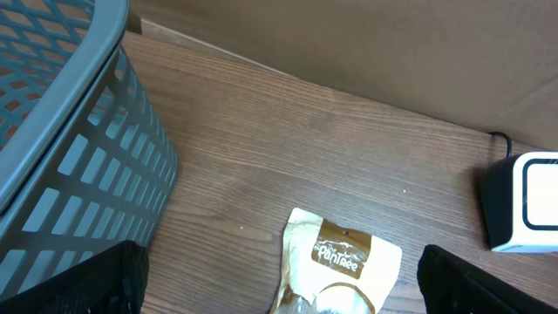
Input: please estimate depth for the spot at [200, 272]
Report lengths in centimeters.
Output: 37.1
Input: Which of these two is further from the camera: the spot at [384, 269], the spot at [47, 222]?
Output: spot at [384, 269]
Input: Is the spot at [76, 274] in front of the spot at [271, 175], as seen from the camera? Write 1 for yes and 0 for no.
Output: 1
Input: depth of the spot at [302, 265]
Report lengths in centimeters.
Output: 35.4
Input: Find the distance between the spot at [498, 221] and the camera. Report lengths in centimeters.
Output: 36.5
Input: Judging from the image, how far is the spot at [384, 269] from the spot at [200, 272]? Report lengths in centimeters.
Output: 23.8
